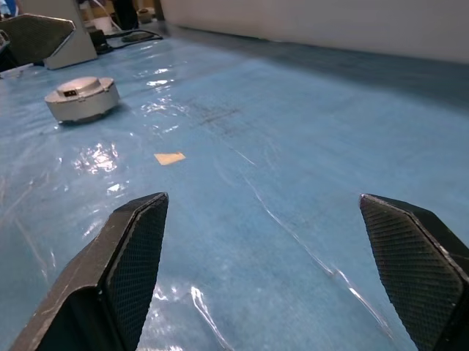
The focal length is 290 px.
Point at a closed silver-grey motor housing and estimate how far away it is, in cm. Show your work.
Position in the image: (81, 99)
Endpoints: (49, 108), (116, 88)
Size in the image = √((116 − 49)² + (108 − 88)²) = 70 px
Real size ≈ 9.0 cm
Depth = focal length × real size / size in the image = 290 × 9.0 / 70 = 37.3 cm
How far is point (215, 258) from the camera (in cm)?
18.0
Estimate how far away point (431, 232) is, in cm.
7.0
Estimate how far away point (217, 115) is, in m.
0.361
